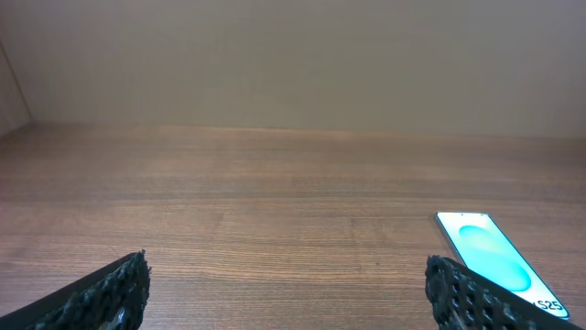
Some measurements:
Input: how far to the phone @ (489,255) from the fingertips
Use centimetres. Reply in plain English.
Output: The straight-line distance between the gripper tips and the phone @ (489,255) is 32.1 cm.
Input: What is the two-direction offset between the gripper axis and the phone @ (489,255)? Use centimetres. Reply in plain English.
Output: Aligning the claw with the phone @ (489,255) in the tool frame takes 21.6 cm to the right and 15.9 cm down.
